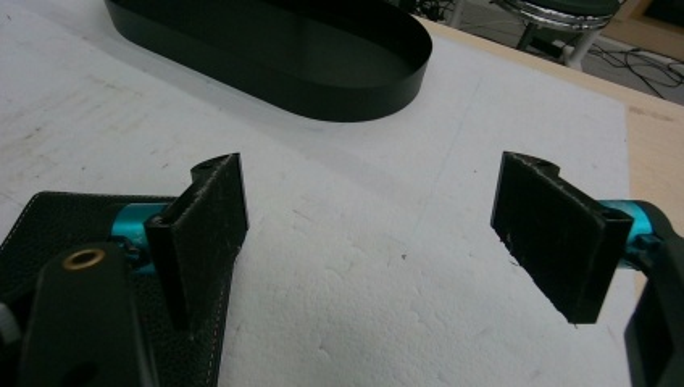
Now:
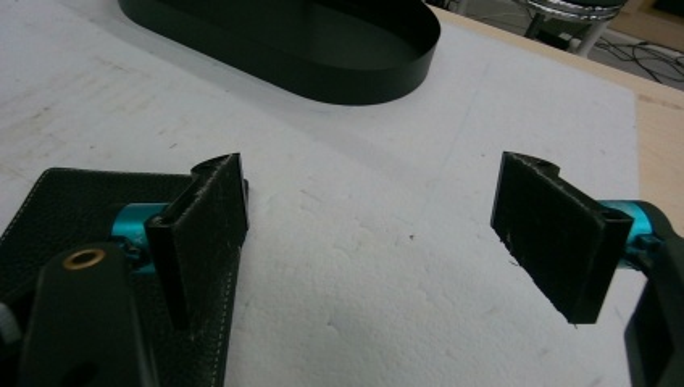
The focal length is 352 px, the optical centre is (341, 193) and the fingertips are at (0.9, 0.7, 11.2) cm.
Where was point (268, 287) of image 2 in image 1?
[259, 311]
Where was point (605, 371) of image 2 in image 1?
out of view
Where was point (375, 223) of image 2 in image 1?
[367, 242]
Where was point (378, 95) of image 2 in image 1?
[371, 112]
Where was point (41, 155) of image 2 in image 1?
[31, 177]
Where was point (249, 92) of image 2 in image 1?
[242, 110]
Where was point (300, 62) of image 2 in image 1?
[293, 80]
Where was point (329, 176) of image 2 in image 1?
[322, 195]
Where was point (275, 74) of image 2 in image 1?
[268, 92]
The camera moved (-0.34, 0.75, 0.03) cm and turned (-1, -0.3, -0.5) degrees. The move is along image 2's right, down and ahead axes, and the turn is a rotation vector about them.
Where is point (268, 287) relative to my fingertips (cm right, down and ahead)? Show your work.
Same point in image 1: (259, 311)
Lens distortion: small
With the camera's turn undone = (259, 311) rotated by (1, 0.3, 0.5) degrees = (260, 303)
Parallax in y = 303 − 287 = 16 px
Pixels from centre = 303 − 193 = 110 px
Depth = (focal length × move down − pixels from centre × move ahead) ÷ parallax = (352 × 0.75 − 110 × 0.03) ÷ 16 = (264 − 3.3) ÷ 16 = 260.7 ÷ 16 = 16.3 cm
Right of the camera = (x − centre x) × depth ÷ focal length = (268 − 341) × 16.3 ÷ 352 = -3.4 cm
Down from the camera = (y − centre y) × depth ÷ focal length = (287 − 193) × 16.3 ÷ 352 = 4.4 cm
From the fingertips = (right, down, depth) − fingertips = (-3.4, 4.4, 16.3) − (0.9, 0.7, 11.2) = (-4.3, 3.7, 5.1) cm
Between the fingers? no
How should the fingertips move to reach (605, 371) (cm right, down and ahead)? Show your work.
Same point in image 1: out of view, so can't triangulate
Depth ≈ 15.4 cm
Right of the camera ≈ 11.7 cm
Down from the camera ≈ 7.9 cm
From the fingertips = (right, down, depth) − fingertips = (11.7, 7.9, 15.4) − (0.9, 0.7, 11.2) = (10.8, 7.2, 4.2) cm
Between the fingers? no
